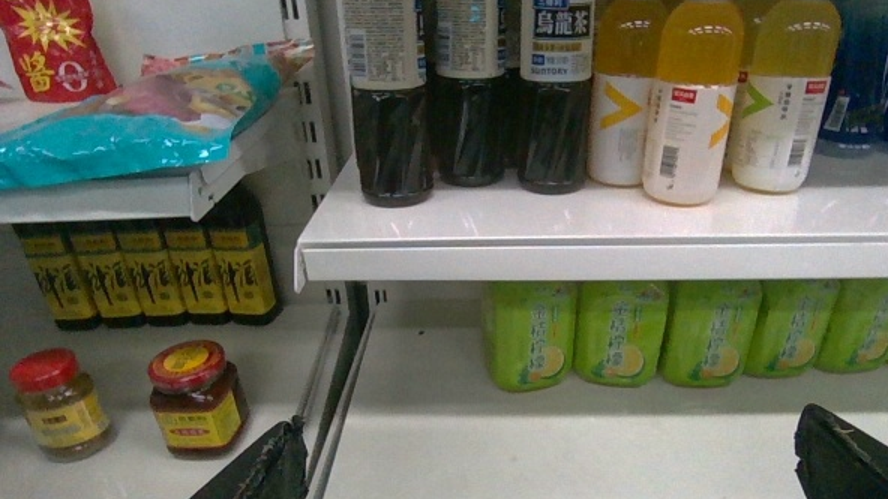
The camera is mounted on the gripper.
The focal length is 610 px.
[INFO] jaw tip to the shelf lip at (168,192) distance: 426 mm.
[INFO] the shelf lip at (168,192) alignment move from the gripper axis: 239 mm left and 88 mm down.
